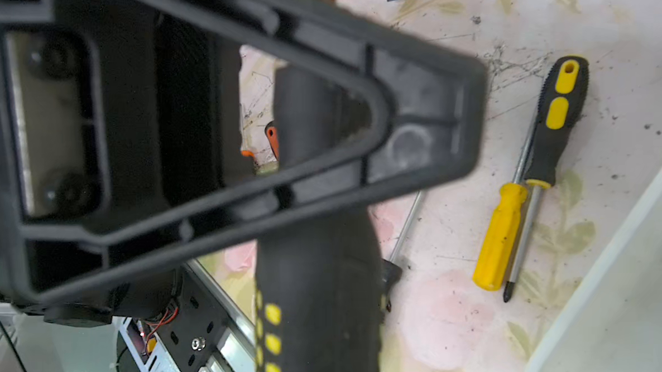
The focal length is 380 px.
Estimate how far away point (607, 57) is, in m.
0.258
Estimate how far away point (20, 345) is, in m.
0.567
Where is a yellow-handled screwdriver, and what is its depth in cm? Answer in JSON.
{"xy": [498, 244], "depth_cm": 24.6}
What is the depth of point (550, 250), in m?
0.245
